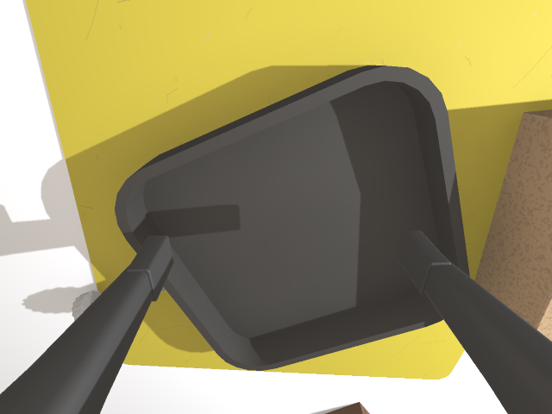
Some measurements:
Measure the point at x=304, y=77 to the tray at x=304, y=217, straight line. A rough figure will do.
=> About 3 inches
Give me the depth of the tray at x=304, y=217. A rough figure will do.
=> About 7 inches
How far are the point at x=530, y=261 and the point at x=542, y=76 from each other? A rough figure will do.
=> About 4 inches
